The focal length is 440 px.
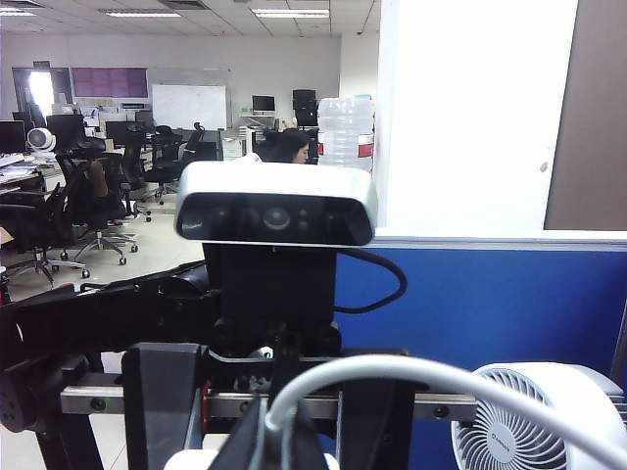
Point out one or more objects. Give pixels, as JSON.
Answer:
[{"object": "cable", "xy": [441, 376]}]

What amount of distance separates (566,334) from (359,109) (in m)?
1.39

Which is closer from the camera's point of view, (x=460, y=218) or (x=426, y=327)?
(x=426, y=327)

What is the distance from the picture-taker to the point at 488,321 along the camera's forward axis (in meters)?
0.69

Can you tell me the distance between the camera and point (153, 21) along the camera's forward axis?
17.068 feet

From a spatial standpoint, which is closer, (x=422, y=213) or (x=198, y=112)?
(x=422, y=213)

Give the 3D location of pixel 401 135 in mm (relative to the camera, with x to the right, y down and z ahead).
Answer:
(324, -388, 1765)

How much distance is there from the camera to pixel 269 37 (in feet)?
17.13

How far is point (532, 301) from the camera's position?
0.69m

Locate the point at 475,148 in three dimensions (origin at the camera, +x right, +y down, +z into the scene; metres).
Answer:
(0.617, -0.337, 1.764)

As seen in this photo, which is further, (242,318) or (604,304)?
(604,304)

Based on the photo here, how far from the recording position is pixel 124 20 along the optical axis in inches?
205.54

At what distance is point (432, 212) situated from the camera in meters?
1.83

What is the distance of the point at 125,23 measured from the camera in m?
5.23

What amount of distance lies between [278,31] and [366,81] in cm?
117.4

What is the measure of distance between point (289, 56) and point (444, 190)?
13.244ft

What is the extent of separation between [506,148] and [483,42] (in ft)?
1.33

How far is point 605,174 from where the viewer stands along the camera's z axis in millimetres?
1641
